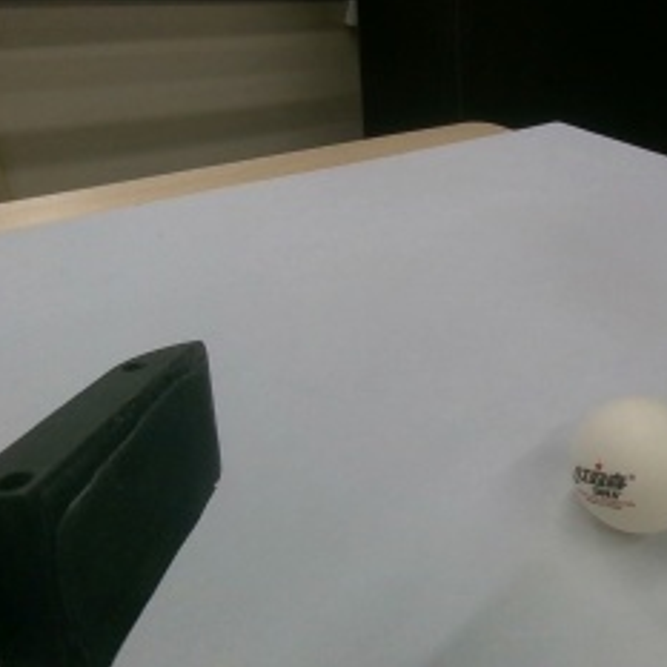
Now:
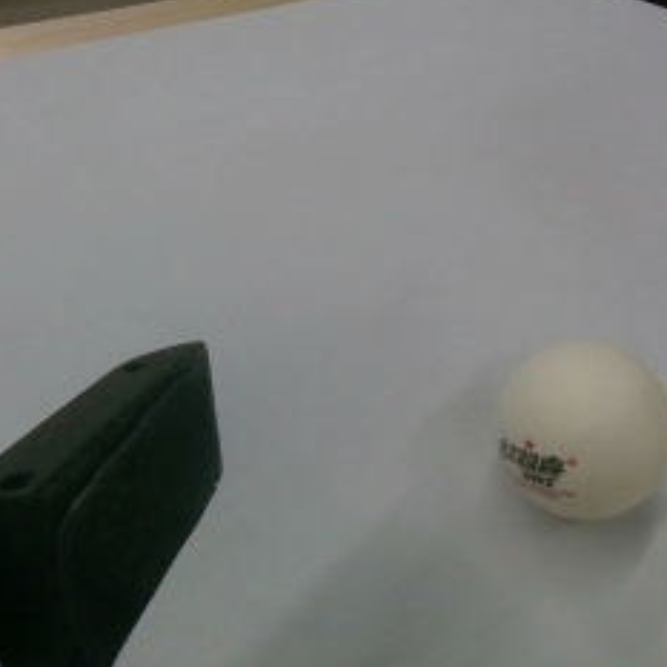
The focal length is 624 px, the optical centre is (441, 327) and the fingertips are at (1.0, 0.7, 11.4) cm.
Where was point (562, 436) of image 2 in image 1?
[624, 457]
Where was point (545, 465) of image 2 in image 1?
[611, 481]
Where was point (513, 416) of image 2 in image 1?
[584, 450]
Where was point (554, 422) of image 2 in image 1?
[617, 447]
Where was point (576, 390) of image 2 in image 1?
[633, 424]
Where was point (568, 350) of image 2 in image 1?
[623, 401]
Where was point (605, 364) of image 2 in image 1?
[654, 410]
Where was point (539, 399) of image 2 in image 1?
[604, 431]
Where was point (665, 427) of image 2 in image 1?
out of view
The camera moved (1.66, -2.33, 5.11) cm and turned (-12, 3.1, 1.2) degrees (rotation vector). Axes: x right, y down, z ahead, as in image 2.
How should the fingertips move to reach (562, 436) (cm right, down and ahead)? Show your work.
Same point in image 1: (624, 457)
Lens distortion: small
Corrected for the turn = (624, 457) rotated by (12, -3.1, -1.2) degrees = (586, 320)
Shift in y = 320 - 436 = -116 px
Pixels from centre = 320 - 327 = -7 px
Depth = (focal length * move down - pixels from centre * move ahead) / shift = (624 * (-2.33) - (-7) * 5.11) / (-116) = (-1453.92 - (-35.77)) / (-116) = -1418.15 / (-116) = 12.2 cm
Right of the camera = (x - centre x) * depth / focal length = (562 - 441) * 12.2 / 624 = 2.4 cm
Down from the camera = (y - centre y) * depth / focal length = (436 - 327) * 12.2 / 624 = 2.1 cm
Offset = (right, down, depth) - fingertips = (2.4, 2.1, 12.2) - (1.0, 0.7, 11.4) = (1.4, 1.4, 0.8) cm
If I closed now, would that point be between the fingertips? maybe
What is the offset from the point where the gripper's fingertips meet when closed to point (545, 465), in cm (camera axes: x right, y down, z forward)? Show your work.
Same point in image 1: (611, 481)
Lens distortion: small
Corrected for the turn = (611, 481) rotated by (12, -3.1, -1.2) degrees = (573, 343)
Shift in y = 343 - 465 = -122 px
Pixels from centre = 343 - 327 = 16 px
Depth = (focal length * move down - pixels from centre * move ahead) / shift = (624 * (-2.33) - 16 * 5.11) / (-122) = (-1453.92 - 81.76) / (-122) = -1535.68 / (-122) = 12.6 cm
Right of the camera = (x - centre x) * depth / focal length = (545 - 441) * 12.6 / 624 = 2.1 cm
Down from the camera = (y - centre y) * depth / focal length = (465 - 327) * 12.6 / 624 = 2.8 cm
Offset = (right, down, depth) - fingertips = (2.1, 2.8, 12.6) - (1.0, 0.7, 11.4) = (1.1, 2.1, 1.2) cm
If I closed now, would that point be between the fingertips? no
